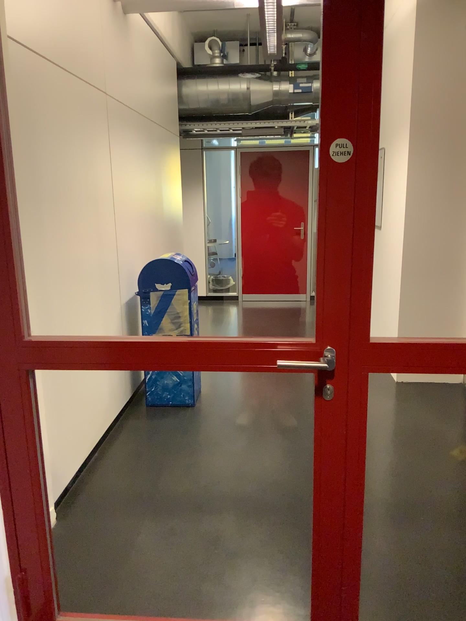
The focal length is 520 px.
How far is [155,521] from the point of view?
243cm

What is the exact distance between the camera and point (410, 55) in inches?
154

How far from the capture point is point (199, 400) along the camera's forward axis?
12.7ft

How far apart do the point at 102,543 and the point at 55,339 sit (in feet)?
3.92

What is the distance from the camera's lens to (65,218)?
263 cm

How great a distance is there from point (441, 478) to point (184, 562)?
4.81ft

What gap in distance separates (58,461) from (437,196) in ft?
10.3

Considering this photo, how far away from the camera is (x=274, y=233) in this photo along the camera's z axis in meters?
3.22

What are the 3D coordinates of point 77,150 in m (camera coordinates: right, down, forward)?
(-0.84, -0.85, 2.78)

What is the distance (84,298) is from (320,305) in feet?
5.89

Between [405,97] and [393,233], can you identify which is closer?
[405,97]

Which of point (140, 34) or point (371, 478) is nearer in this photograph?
point (371, 478)

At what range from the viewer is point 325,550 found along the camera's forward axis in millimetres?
1619

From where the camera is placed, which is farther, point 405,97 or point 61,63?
point 405,97

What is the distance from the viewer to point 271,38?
372 centimetres

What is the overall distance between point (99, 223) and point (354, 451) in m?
2.21

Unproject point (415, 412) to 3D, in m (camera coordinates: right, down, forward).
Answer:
(1.24, 0.71, 3.54)

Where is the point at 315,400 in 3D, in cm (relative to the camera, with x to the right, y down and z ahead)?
(24, 27, 152)

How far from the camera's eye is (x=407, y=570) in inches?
82.8

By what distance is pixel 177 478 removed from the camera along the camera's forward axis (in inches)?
111

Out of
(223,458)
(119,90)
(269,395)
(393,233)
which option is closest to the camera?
(223,458)

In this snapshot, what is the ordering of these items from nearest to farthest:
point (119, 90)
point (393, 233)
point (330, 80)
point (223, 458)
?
point (330, 80)
point (223, 458)
point (119, 90)
point (393, 233)

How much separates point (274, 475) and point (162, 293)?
4.91ft
